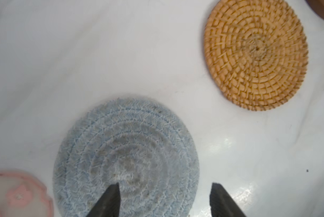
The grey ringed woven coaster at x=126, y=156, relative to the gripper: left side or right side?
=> I'm going with left.
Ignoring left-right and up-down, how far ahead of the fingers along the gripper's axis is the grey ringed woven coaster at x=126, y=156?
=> Still 38 mm.
